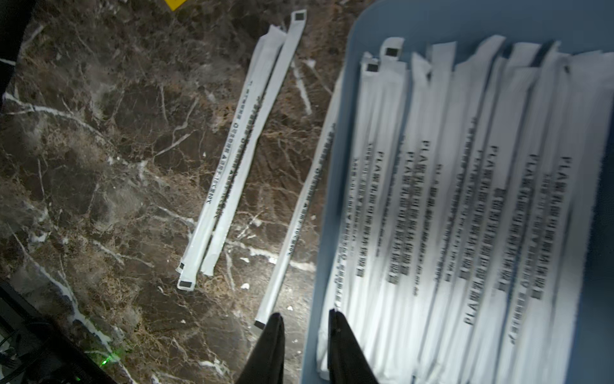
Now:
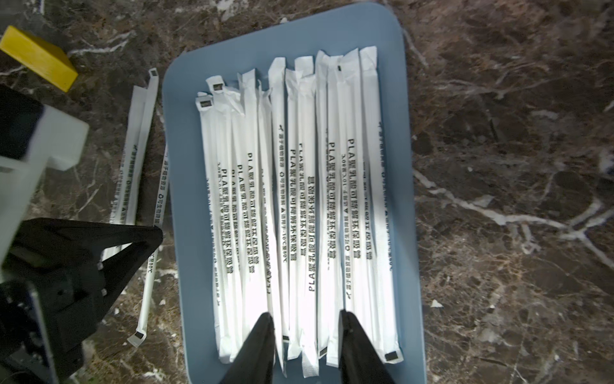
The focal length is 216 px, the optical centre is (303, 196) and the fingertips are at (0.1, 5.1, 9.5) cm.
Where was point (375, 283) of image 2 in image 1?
[549, 334]
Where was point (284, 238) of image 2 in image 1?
[443, 253]
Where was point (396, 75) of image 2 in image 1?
out of view
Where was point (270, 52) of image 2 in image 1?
[486, 26]
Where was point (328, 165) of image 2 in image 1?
[524, 180]
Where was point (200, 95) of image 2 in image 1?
[365, 56]
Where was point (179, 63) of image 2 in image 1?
[372, 10]
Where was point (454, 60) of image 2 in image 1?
out of view
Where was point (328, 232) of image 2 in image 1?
[503, 259]
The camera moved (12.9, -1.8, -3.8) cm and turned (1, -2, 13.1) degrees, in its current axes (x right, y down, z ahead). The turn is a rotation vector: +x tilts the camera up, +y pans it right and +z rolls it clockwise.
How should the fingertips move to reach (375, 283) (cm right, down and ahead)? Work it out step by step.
Same point in image 1: (549, 334)
Lens distortion: small
With the camera's turn undone = (549, 334) rotated by (-1, 2, -13.1) degrees = (597, 282)
Shift in x = 597 - 375 = 222 px
Pixels from centre = 597 - 303 = 294 px
Depth = (focal length * move right - pixels from centre * move ahead) / shift = (216 * 12.9 - 294 * (-3.8)) / 222 = (2786.4 - (-1117.2)) / 222 = 3903.6 / 222 = 17.6 cm
Right of the camera: about 5.8 cm
Down from the camera: about 6.6 cm
From the fingertips = (right, down, depth) - fingertips = (5.8, 6.6, 17.6) - (0.1, 5.1, 9.5) = (5.7, 1.5, 8.1) cm
Is that point where the fingertips would close? no
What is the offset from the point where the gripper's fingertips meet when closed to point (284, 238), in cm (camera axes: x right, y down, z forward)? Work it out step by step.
Same point in image 1: (443, 253)
Lens distortion: small
With the camera's turn undone = (443, 253) rotated by (-1, 2, -13.1) degrees = (465, 223)
Shift in x = 465 - 284 = 181 px
Pixels from centre = 465 - 303 = 162 px
Depth = (focal length * move right - pixels from centre * move ahead) / shift = (216 * 12.9 - 162 * (-3.8)) / 181 = (2786.4 - (-615.6)) / 181 = 3402 / 181 = 18.8 cm
Right of the camera: about -1.7 cm
Down from the camera: about 3.4 cm
From the fingertips = (right, down, depth) - fingertips = (-1.7, 3.4, 18.8) - (0.1, 5.1, 9.5) = (-1.8, -1.7, 9.3) cm
Is that point where the fingertips would close? no
